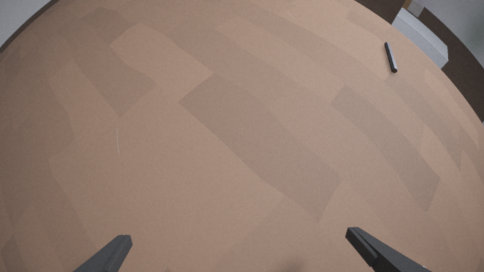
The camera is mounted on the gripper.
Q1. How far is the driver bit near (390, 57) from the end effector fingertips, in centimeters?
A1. 23.3 cm.

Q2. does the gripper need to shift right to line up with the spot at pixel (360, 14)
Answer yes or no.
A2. yes

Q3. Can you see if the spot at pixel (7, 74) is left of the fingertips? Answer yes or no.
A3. yes

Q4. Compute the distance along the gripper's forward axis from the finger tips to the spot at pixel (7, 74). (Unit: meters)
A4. 0.154 m.

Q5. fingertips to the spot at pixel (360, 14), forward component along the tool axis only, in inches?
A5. Still 6.2 in.

